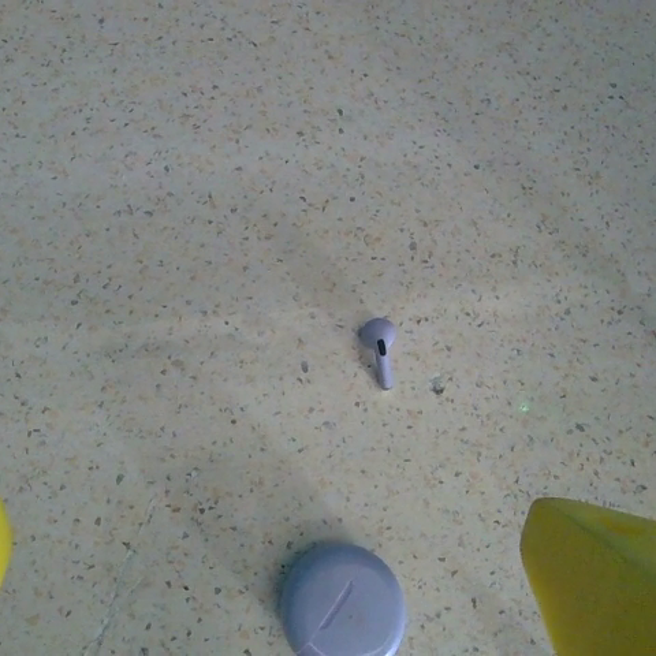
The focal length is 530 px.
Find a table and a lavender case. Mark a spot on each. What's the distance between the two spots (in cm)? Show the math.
Table: at (92, 205), depth ≈ 25.8 cm
Lavender case: at (340, 618), depth ≈ 20.2 cm
Gap across the image ≈ 20.4 cm
Depth gap = 25.8 - 20.2 = 5.6 cm
Total distance = sqrt(gap across the image^2 + depth gap^2) = sqrt(20.4^2 + 5.6^2) = 21.2 cm
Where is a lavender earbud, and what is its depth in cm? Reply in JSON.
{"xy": [377, 349], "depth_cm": 24.1}
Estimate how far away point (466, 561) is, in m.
0.232
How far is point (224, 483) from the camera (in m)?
0.231
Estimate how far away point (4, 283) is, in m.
0.244
